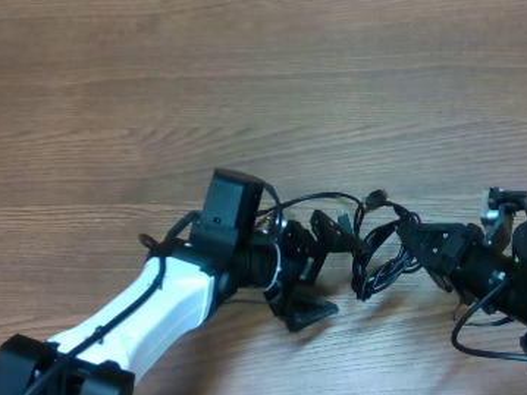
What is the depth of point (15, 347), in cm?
44.9
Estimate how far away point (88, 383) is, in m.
0.44
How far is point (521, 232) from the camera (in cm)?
63.6
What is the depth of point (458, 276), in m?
0.72
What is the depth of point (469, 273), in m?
0.71
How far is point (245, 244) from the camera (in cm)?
73.6
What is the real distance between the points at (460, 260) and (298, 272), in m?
0.18
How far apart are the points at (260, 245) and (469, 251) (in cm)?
22.8
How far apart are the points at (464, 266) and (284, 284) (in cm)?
20.1
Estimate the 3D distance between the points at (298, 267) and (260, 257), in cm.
4.5
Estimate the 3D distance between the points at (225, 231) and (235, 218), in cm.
1.8
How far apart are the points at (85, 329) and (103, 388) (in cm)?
7.0
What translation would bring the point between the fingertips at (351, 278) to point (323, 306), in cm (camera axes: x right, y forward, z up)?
-3.5, 1.1, -3.6
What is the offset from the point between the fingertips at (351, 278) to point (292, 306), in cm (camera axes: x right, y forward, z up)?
-7.2, -1.6, -3.2
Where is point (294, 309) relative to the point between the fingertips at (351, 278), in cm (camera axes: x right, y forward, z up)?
-7.0, -2.1, -3.5
